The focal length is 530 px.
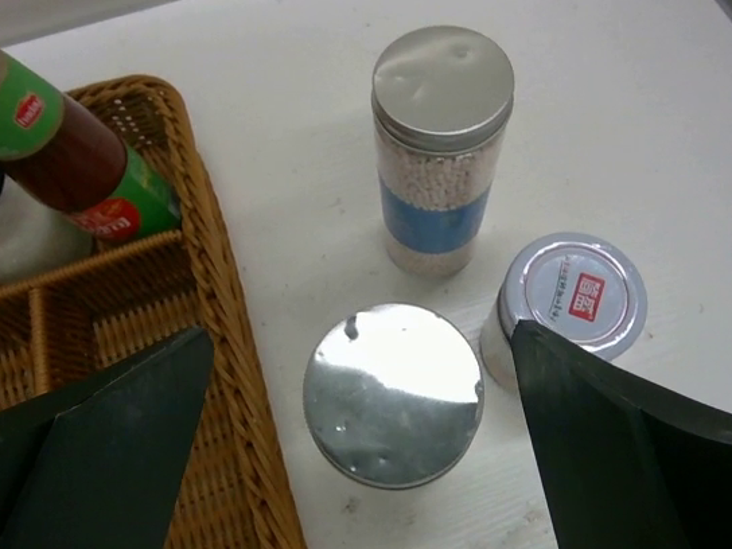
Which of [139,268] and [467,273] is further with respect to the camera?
[467,273]

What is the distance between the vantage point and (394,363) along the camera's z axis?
0.540 feet

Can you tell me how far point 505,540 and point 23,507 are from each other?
0.263 meters

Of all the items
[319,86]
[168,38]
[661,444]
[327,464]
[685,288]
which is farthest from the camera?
[168,38]

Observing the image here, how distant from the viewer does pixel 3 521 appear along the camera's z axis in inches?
2.71

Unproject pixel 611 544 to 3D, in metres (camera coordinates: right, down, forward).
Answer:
(0.041, 0.045, 0.086)

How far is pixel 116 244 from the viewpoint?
31.2 centimetres

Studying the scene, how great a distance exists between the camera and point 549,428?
117mm

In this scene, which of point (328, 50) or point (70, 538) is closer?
point (70, 538)

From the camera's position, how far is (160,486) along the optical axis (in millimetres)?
116

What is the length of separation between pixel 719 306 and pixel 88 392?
0.346 meters

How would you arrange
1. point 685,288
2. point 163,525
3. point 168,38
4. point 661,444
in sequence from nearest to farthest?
point 661,444 < point 163,525 < point 685,288 < point 168,38

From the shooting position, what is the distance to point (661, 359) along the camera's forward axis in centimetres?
30.7

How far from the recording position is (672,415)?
7.9cm

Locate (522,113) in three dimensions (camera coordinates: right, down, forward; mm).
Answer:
(114, -117, 381)

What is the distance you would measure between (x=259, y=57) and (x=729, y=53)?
14.29 inches

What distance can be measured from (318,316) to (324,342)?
16.5 centimetres

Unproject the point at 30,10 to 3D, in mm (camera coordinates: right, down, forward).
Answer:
(-298, -235, 468)

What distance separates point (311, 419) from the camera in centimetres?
16.4

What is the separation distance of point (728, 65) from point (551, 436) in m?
0.403

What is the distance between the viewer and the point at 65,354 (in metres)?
0.295

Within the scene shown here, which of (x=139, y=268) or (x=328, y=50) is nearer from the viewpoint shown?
(x=139, y=268)

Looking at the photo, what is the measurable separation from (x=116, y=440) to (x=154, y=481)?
20 millimetres
